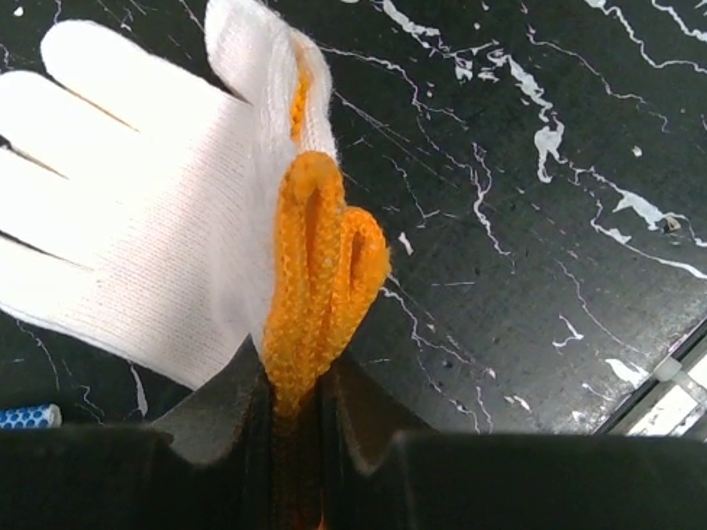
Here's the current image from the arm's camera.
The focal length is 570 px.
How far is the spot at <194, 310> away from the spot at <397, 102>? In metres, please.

0.110

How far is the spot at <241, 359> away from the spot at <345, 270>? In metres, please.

0.028

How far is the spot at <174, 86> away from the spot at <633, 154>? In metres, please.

0.169

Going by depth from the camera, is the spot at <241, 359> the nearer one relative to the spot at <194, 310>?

Yes

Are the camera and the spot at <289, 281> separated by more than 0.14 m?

No

